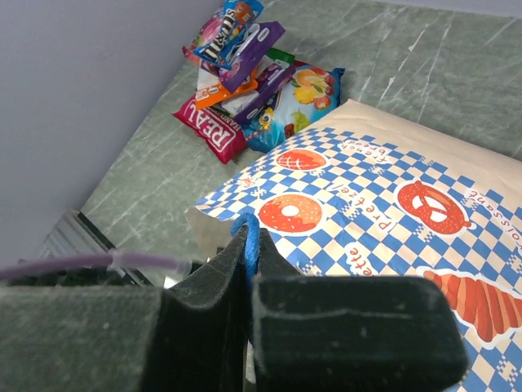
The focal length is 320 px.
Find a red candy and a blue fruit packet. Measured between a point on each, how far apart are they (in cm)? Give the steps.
Red candy: at (220, 131), depth ~ 61.0 cm
Blue fruit packet: at (311, 95), depth ~ 54.9 cm
Gap across the image ~ 17.1 cm
Depth gap = 61.0 - 54.9 = 6.1 cm
Distance = sqrt(gap across the image**2 + depth gap**2) = sqrt(17.1**2 + 6.1**2) = 18.2 cm
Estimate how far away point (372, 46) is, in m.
0.60
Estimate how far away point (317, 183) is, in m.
0.25
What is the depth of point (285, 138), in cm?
54.3
